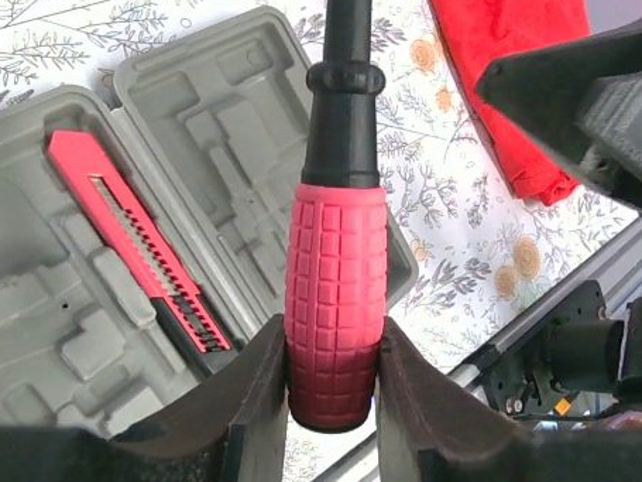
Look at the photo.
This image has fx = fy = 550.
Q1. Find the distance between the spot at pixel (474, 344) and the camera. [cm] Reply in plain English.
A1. 44.0 cm from the camera.

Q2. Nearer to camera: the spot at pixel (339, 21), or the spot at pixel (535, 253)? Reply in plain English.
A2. The spot at pixel (339, 21), by the look of it.

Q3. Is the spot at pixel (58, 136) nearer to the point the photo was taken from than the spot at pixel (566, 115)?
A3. No.

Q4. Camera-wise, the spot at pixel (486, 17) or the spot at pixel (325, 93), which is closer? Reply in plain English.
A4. It looks like the spot at pixel (325, 93) is nearer.

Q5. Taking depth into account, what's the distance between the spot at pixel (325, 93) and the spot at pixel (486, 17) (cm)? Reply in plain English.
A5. Looks like 41.9 cm.

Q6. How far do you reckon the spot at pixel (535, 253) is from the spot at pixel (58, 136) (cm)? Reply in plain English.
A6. They're about 40.7 cm apart.

